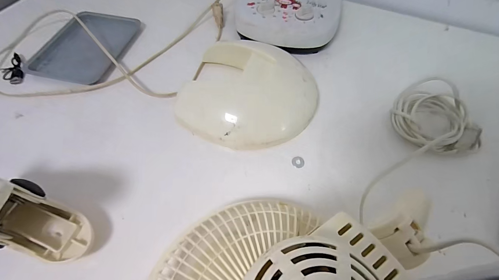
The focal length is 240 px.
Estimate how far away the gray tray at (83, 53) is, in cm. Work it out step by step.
Opposite edges: (24, 69), (140, 22)
Physical size: about 21.9 cm
Size in pixels = sqrt((140 - 24)^2 + (69 - 22)^2) = 125 px
Depth = focal length * physical size / size in pixels = 240 * 21.9 / 125 = 42.0 cm
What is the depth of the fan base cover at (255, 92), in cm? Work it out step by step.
Opposite edges: (174, 101), (318, 101)
Physical size: about 20.3 cm
Size in pixels = 318 - 174 = 144 px
Depth = focal length * physical size / size in pixels = 240 * 20.3 / 144 = 33.8 cm
